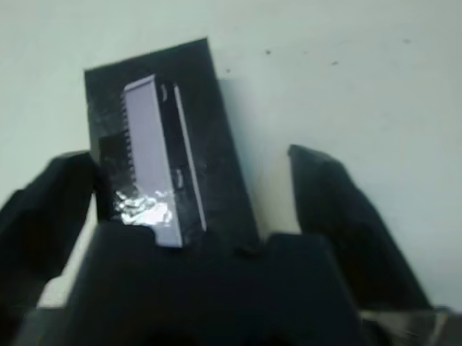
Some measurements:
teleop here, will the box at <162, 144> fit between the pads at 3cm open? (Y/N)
N.
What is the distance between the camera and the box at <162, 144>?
Approximately 9.8cm.
